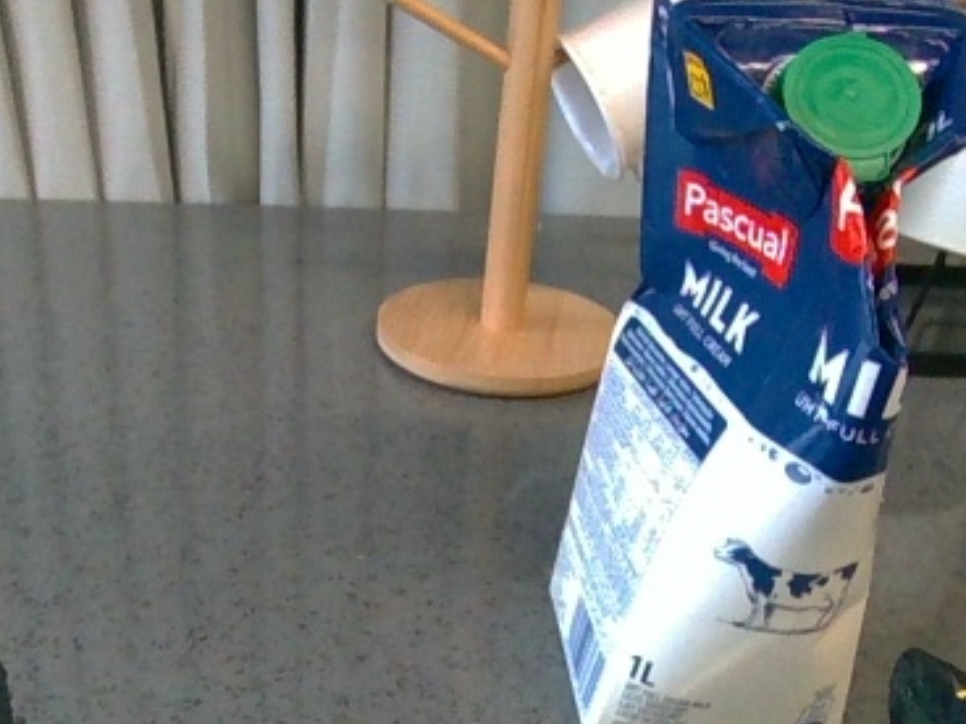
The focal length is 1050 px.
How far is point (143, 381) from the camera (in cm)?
49.6
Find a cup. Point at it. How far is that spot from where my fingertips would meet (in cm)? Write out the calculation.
Where the fingertips would meet: at (432, 668), depth ≈ 10.2 cm
Cup: at (597, 87), depth ≈ 45.0 cm
Ahead = object depth − fingertip depth = 45.0 − 10.2 = 34.8 cm
Right of the fingertips ≈ 10.1 cm
Down from the fingertips ≈ -17.6 cm
Total distance = √(ahead² + right² + down²) = √(34.8² + 10.1² + (-17.6)²) = 40.3 cm
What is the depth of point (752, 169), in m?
0.23
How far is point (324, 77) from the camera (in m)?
0.70
